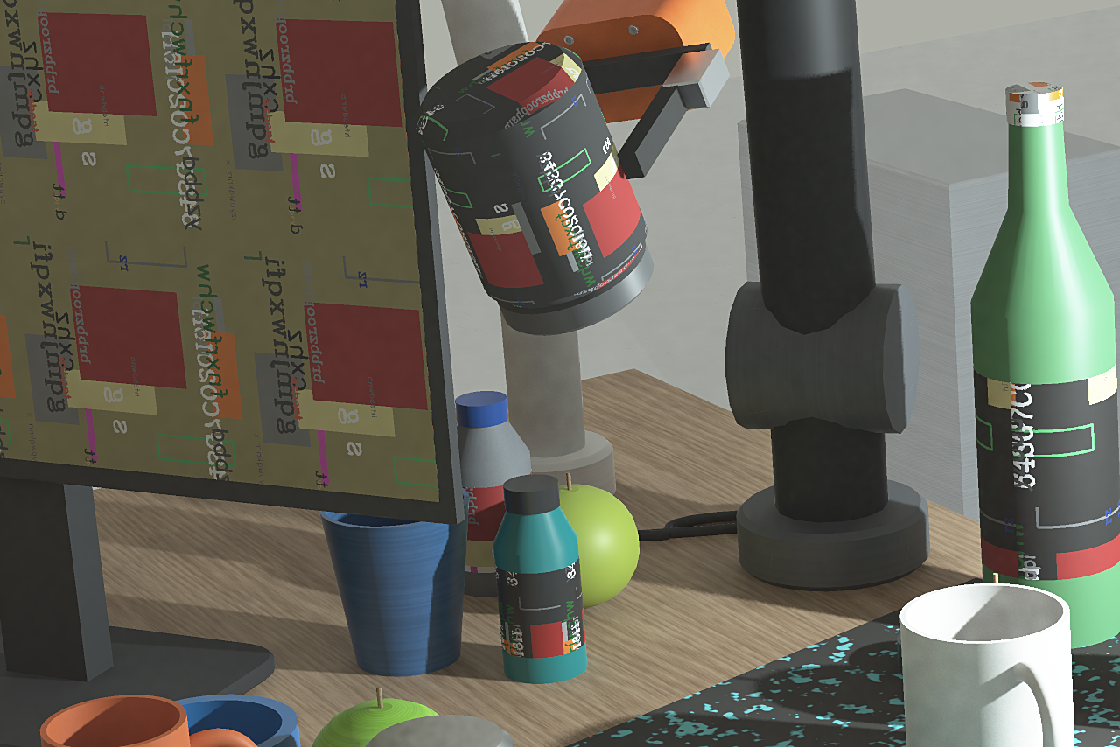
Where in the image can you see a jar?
(536,187)

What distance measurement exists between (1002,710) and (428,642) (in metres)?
0.37

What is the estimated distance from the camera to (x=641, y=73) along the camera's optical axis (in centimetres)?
163.5

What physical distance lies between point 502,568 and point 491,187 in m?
0.42

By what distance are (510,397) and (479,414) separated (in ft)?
0.51

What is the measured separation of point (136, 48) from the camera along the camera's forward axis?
178.5cm

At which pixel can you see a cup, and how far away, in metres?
(400, 589), 1.913 metres

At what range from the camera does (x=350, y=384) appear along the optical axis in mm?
1782

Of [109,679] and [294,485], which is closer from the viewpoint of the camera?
[294,485]

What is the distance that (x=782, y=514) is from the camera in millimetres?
2040

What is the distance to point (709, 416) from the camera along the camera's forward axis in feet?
7.71

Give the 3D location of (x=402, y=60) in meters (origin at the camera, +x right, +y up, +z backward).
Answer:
(-0.076, 0.152, -1.712)

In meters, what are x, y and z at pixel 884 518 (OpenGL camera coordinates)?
(0.186, -0.083, -2.022)

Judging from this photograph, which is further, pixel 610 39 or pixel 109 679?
pixel 109 679

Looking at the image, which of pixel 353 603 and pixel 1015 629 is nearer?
pixel 1015 629

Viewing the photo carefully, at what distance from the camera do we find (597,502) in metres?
2.00

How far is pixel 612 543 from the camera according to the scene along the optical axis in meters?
1.99

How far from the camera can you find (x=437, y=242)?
1.74 metres

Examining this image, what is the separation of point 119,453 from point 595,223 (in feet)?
1.38
